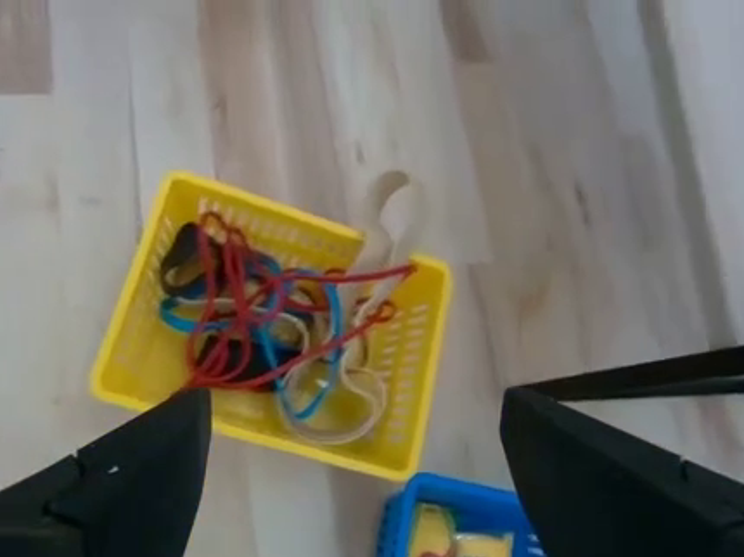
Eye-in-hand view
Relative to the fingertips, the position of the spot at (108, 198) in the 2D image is higher.
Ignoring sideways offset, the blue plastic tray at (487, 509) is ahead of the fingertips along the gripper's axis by 0.14 m.
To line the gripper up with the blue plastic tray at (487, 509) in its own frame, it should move 0.08 m to the right and 0.14 m down.
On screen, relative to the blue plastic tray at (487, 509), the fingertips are higher.
